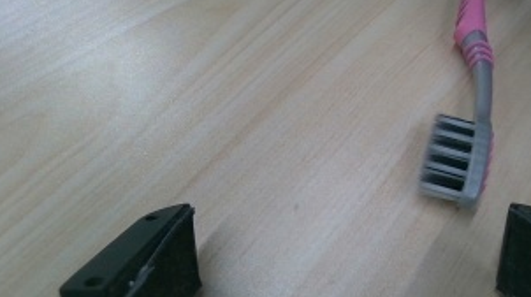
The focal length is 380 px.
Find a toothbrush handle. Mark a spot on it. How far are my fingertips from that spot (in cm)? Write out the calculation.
Where the fingertips would meet: at (343, 225), depth ≈ 11.4 cm
Toothbrush handle: at (470, 36), depth ≈ 14.2 cm
Ahead = object depth − fingertip depth = 14.2 − 11.4 = 2.8 cm
Right of the fingertips ≈ 5.0 cm
Down from the fingertips ≈ -6.9 cm
Distance = √(ahead² + right² + down²) = √(2.8² + 5.0² + (-6.9)²) = 9.0 cm
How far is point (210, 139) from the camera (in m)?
0.129
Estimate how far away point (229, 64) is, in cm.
14.5
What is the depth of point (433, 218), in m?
0.117
